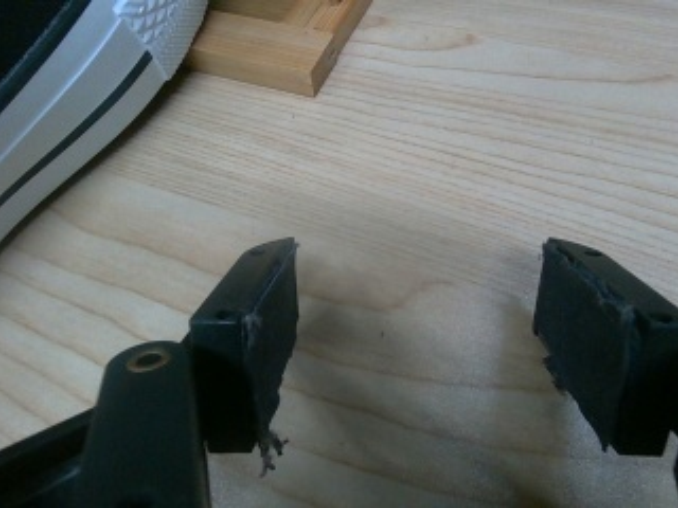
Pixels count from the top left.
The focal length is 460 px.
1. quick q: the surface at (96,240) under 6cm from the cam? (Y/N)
N
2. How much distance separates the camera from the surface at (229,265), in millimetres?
Approximately 122mm
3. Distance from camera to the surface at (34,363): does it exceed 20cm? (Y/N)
N
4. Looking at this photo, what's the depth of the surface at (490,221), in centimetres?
Approximately 12.1cm
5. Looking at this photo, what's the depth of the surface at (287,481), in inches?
Approximately 3.7in
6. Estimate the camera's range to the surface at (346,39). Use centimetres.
Approximately 16.1cm
